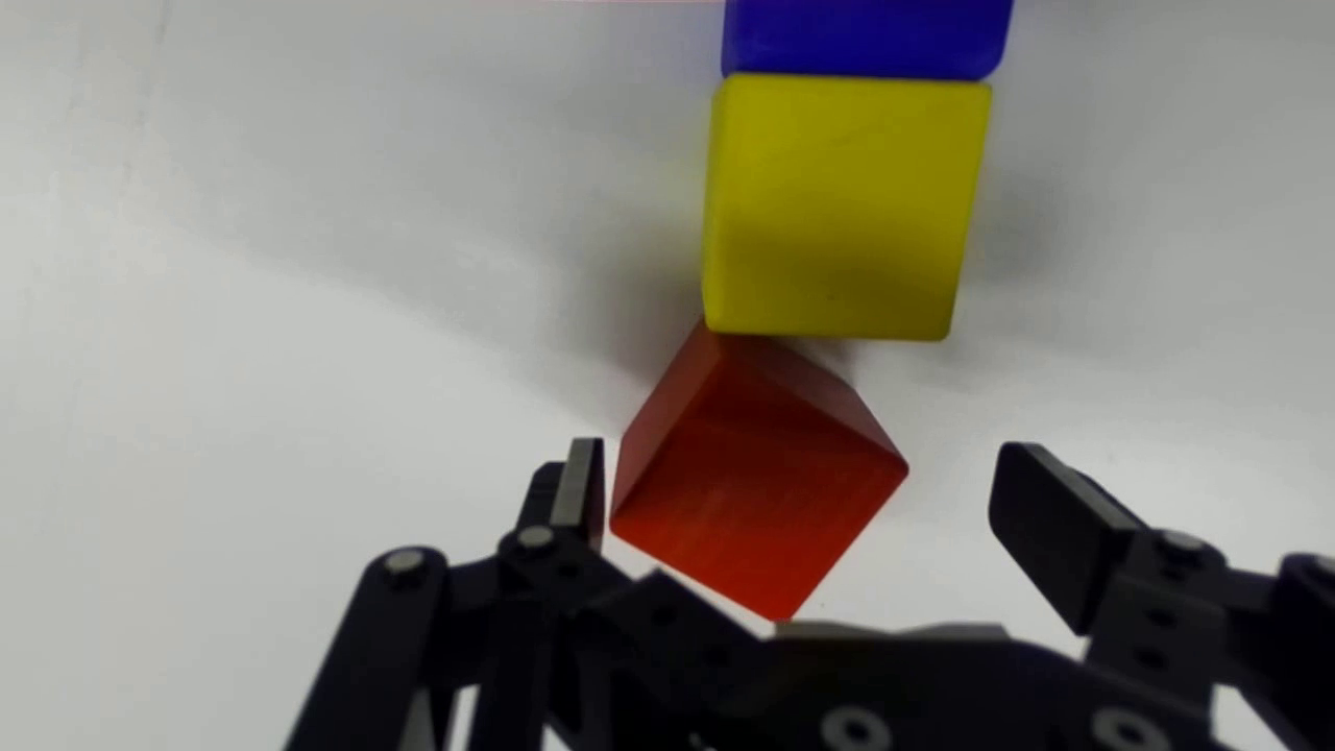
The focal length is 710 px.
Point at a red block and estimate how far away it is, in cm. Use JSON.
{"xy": [762, 467], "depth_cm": 15.5}
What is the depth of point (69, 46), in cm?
17.9
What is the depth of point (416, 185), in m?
0.187
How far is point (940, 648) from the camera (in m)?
0.084
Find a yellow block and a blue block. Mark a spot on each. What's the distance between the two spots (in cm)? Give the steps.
Yellow block: pixel (846, 154), depth ≈ 13.5 cm
Blue block: pixel (808, 38), depth ≈ 12.9 cm
Gap in the image plane ≈ 2.1 cm
Depth gap = 13.5 − 12.9 = 0.6 cm
Straight-line distance = √(gap in the image plane² + depth gap²) = √(2.1² + 0.6²) = 2.2 cm
